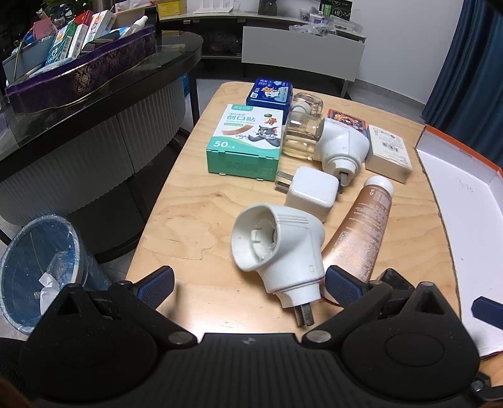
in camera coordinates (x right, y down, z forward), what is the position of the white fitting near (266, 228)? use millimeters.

(11, 9, 164)

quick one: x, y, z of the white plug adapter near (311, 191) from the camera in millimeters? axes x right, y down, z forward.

(52, -20, 199)

